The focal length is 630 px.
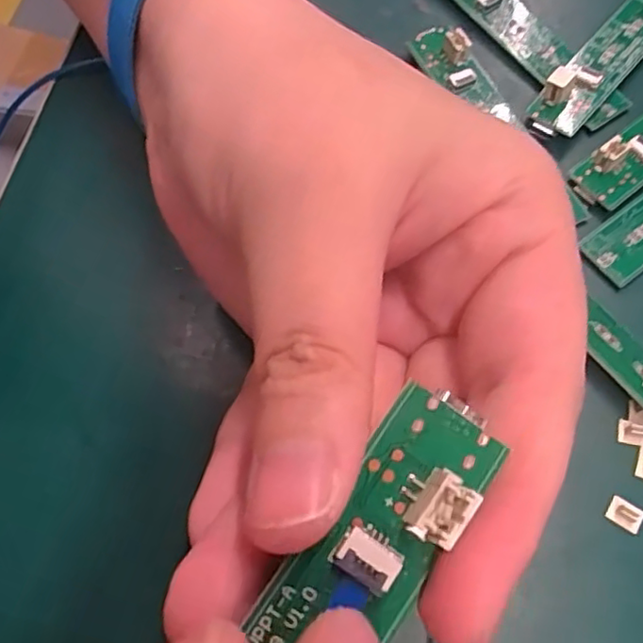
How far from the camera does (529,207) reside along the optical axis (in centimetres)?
10.0

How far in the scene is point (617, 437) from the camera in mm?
159

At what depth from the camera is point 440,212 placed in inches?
4.11

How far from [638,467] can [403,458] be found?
98 millimetres

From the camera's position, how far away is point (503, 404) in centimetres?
9.1

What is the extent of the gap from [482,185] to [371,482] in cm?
5.1

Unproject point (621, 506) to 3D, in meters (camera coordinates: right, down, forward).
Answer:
(0.073, 0.045, 0.151)

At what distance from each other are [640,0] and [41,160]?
206 mm

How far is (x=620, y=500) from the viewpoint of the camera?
5.98 inches

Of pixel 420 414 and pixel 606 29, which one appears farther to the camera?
pixel 606 29

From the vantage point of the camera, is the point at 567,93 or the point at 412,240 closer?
the point at 412,240

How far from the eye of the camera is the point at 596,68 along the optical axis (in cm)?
19.7

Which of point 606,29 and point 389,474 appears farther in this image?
point 606,29

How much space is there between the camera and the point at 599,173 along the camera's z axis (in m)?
0.184

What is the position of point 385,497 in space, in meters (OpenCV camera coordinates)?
(0.009, 0.024, 0.085)

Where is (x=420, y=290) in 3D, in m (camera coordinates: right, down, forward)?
(0.018, -0.005, 0.112)

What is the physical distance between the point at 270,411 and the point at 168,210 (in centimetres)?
7.4

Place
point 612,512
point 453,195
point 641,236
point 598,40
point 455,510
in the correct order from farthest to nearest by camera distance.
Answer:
point 598,40 > point 641,236 > point 612,512 > point 453,195 > point 455,510

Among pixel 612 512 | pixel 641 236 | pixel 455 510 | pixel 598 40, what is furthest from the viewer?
pixel 598 40

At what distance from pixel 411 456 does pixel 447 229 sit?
40 mm

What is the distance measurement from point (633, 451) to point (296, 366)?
0.110 m

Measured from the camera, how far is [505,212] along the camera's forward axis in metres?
0.100

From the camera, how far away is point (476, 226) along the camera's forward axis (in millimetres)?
102
